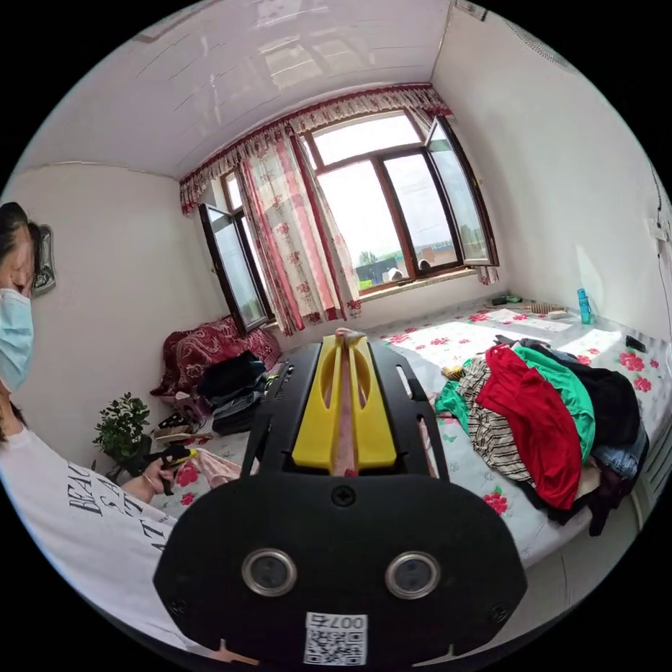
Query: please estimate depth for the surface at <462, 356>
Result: 1087 millimeters
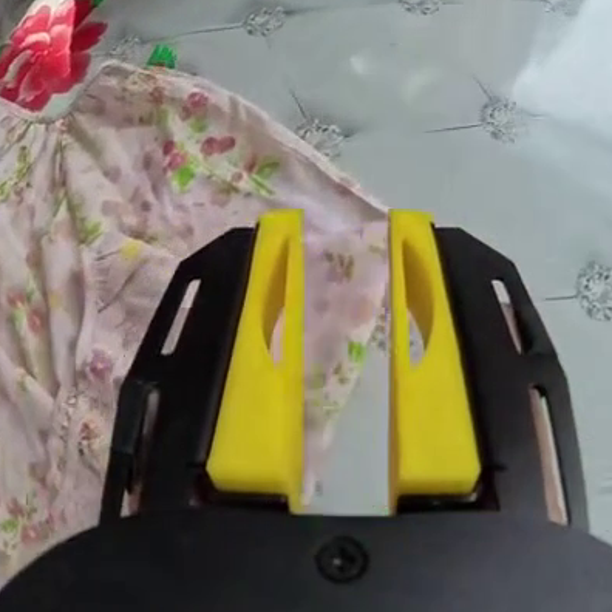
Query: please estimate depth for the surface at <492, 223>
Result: 233 millimeters
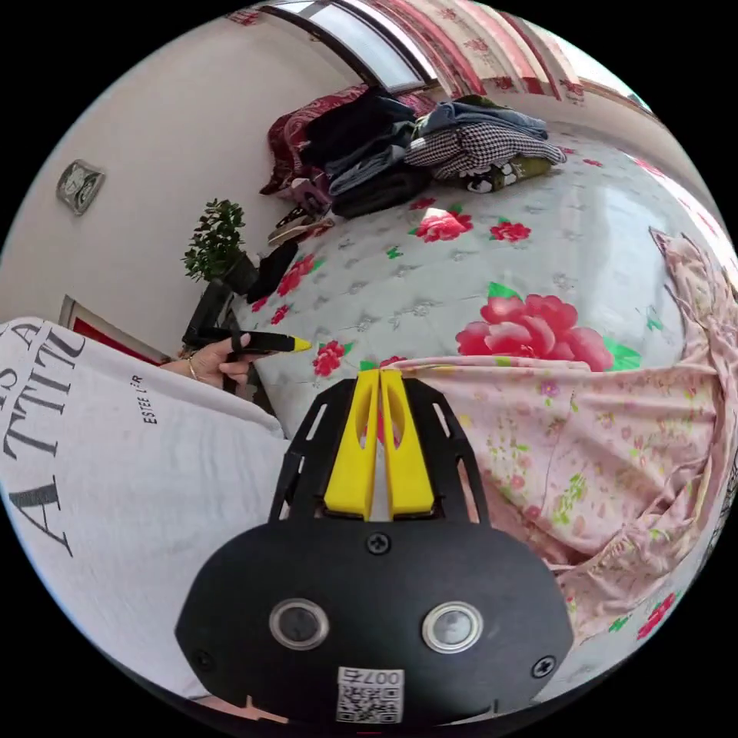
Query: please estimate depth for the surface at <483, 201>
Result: 396 millimeters
